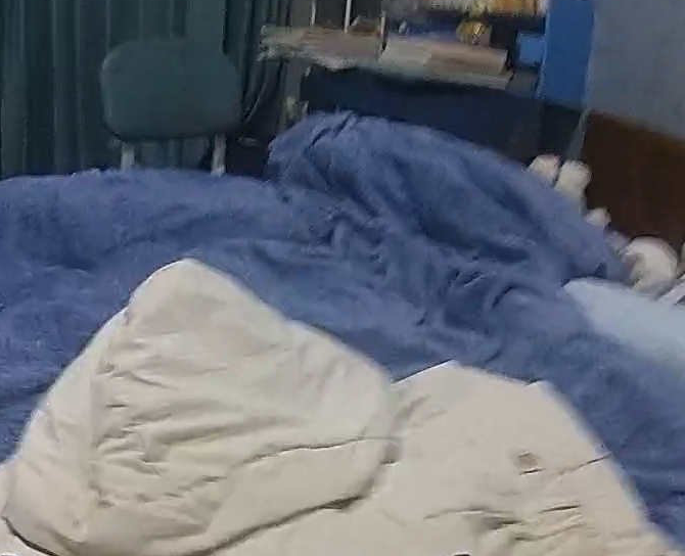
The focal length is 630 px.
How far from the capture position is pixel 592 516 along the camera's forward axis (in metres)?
0.44

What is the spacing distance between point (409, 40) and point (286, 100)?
106.5cm

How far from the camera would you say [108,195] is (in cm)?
87.5

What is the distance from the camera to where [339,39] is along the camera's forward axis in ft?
5.76

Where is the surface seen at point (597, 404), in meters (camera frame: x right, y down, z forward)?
(0.285, 0.126, 0.648)

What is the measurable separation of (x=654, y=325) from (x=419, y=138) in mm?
484

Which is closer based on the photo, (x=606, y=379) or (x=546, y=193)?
(x=606, y=379)

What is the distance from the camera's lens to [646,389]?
644 mm

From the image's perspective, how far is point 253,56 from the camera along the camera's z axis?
7.523 ft

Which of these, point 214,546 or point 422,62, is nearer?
point 214,546

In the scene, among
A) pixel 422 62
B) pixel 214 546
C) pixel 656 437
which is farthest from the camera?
pixel 422 62

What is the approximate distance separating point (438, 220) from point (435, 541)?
658mm

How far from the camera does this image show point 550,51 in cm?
150.3

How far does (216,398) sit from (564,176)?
120.3 cm

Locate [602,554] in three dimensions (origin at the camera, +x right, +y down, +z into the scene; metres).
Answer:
(0.199, 0.190, 0.404)

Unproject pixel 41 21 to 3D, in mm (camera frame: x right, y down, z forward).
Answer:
(-979, -942, 1889)

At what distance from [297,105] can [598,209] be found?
128.7cm

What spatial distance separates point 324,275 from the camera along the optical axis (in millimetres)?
855

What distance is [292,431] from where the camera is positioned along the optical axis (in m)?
0.42

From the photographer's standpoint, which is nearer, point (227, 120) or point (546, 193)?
point (546, 193)

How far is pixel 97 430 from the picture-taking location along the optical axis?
37.5 centimetres

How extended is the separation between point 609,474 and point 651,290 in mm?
700

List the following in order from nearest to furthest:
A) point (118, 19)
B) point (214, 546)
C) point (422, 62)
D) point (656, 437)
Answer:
1. point (214, 546)
2. point (656, 437)
3. point (422, 62)
4. point (118, 19)
